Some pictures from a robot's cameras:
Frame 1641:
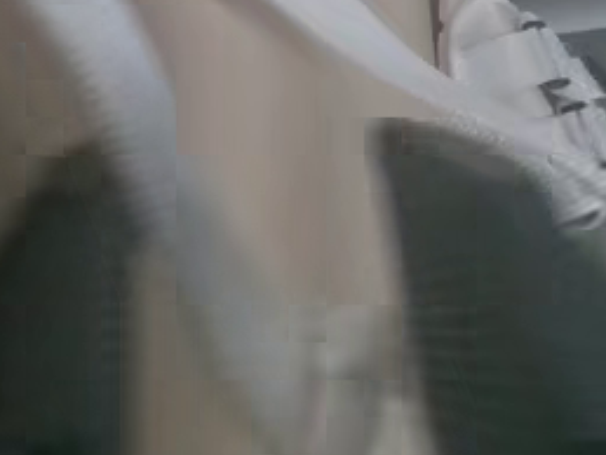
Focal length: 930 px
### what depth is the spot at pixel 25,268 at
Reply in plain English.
Roughly 0.070 metres.

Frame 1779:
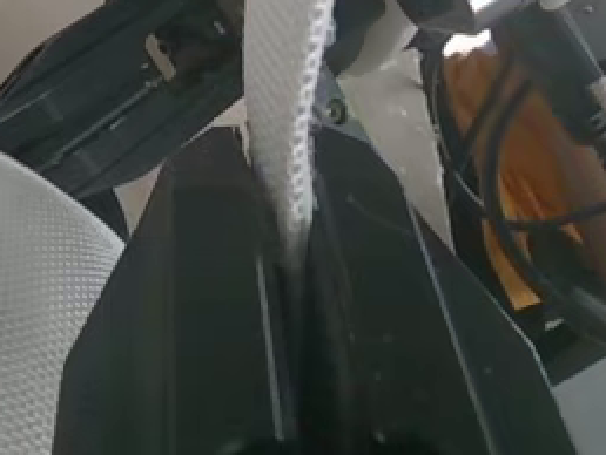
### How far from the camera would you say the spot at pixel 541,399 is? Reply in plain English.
Roughly 0.065 metres.

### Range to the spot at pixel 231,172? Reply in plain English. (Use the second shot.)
Around 0.074 metres.

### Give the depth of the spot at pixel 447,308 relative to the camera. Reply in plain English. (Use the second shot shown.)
About 0.067 metres.

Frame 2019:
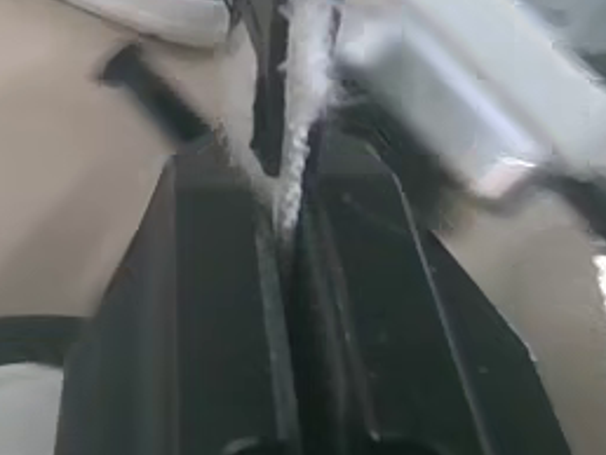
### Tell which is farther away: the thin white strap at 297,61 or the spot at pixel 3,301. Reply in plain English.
The spot at pixel 3,301 is more distant.

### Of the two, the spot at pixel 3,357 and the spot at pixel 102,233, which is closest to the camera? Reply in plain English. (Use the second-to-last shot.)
The spot at pixel 3,357 is closer to the camera.

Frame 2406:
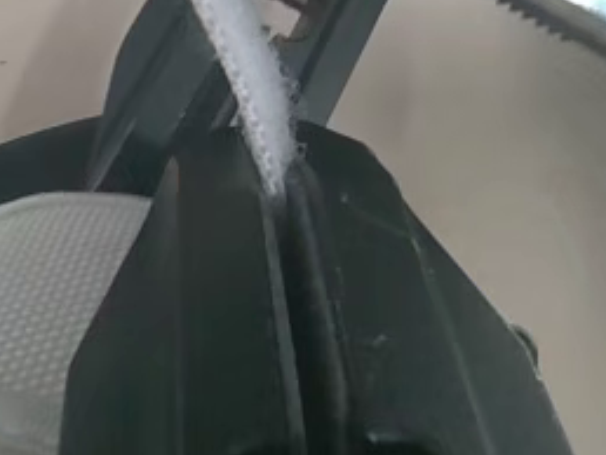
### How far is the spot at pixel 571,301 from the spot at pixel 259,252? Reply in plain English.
Close to 0.131 metres.

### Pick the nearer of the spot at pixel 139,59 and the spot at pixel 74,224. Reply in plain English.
Looks like the spot at pixel 74,224.

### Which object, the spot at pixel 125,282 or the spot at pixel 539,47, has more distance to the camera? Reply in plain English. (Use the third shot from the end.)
I'd go with the spot at pixel 539,47.

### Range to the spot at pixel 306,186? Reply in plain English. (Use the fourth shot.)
The depth is 0.075 metres.

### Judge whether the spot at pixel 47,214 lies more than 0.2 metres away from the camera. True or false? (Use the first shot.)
False

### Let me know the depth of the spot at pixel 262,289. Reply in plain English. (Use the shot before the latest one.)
About 0.066 metres from the camera.

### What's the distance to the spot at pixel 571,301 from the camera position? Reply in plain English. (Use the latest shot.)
The depth is 0.187 metres.

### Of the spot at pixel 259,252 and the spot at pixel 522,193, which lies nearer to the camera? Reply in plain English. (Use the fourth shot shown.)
the spot at pixel 259,252

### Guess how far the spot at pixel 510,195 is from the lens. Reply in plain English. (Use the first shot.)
Close to 0.081 metres.

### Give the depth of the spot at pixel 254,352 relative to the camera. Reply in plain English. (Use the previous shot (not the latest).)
Close to 0.063 metres.

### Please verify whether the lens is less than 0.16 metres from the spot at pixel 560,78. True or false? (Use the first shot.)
False

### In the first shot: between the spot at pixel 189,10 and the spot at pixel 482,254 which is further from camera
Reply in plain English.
The more distant is the spot at pixel 189,10.

